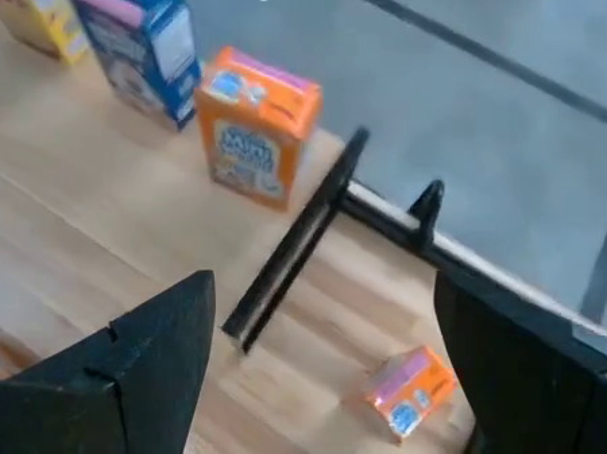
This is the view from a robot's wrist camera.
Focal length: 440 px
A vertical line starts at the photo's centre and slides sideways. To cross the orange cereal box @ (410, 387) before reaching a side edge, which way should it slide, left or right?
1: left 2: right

2

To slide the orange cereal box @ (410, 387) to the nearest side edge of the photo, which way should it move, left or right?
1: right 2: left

1

